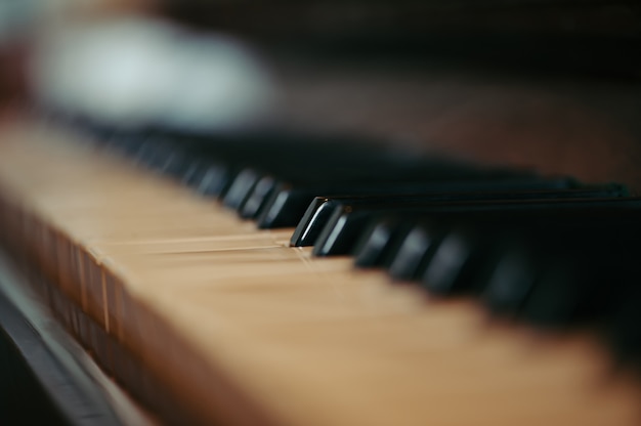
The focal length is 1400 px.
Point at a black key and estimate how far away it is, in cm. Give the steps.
Pixel: (302, 195)
Endpoints: (244, 216), (622, 192)
Span in the image = √((622 - 244)² + (216 - 192)²) = 379 px
True span ≈ 10.1 cm
Distance from the camera = focal length × true span / span in the image = 1400 × 10.1 / 379 = 37.3 cm
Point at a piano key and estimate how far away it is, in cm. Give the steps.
Pixel: (480, 206)
Endpoints: (293, 237), (637, 200)
Span in the image = √((637 - 293)² + (237 - 200)²) = 346 px
True span ≈ 8.0 cm
Distance from the camera = focal length × true span / span in the image = 1400 × 8.0 / 346 = 32.4 cm
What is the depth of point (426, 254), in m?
0.30
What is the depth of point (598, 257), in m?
0.28
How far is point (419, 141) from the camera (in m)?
0.47
